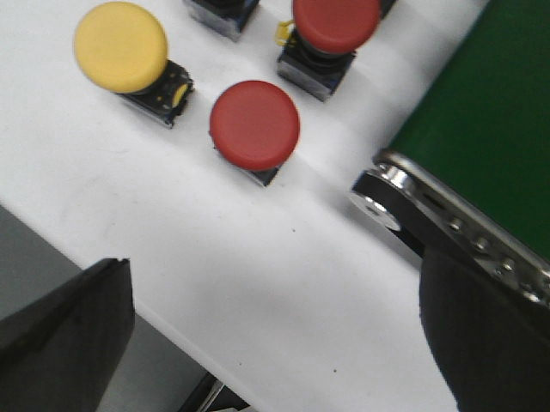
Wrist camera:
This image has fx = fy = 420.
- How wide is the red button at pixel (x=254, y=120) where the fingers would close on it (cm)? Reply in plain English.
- Somewhere near 3.8 cm.
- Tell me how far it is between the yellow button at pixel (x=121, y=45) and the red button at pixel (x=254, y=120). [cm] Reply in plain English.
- About 6.3 cm apart.
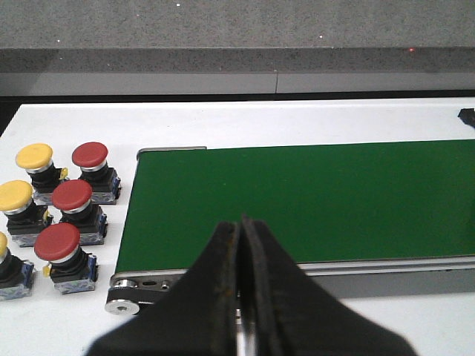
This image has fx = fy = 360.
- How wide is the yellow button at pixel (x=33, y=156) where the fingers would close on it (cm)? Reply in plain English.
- Somewhere near 3.7 cm.
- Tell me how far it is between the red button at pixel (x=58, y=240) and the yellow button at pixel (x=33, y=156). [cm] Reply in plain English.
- About 12.5 cm apart.
